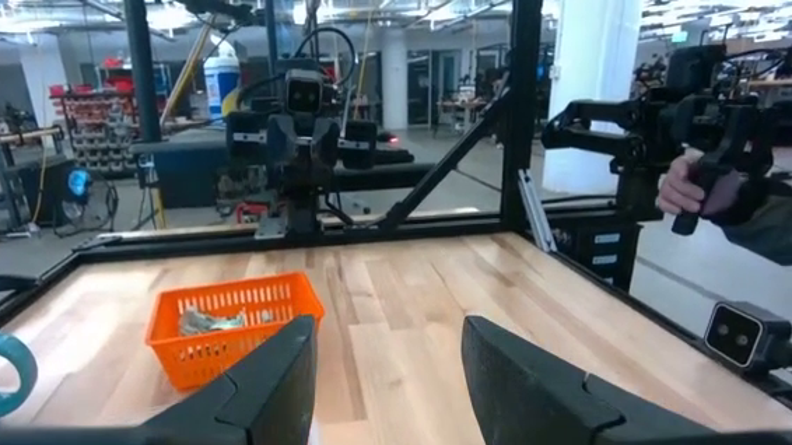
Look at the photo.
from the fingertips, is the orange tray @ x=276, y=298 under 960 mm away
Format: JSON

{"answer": true}

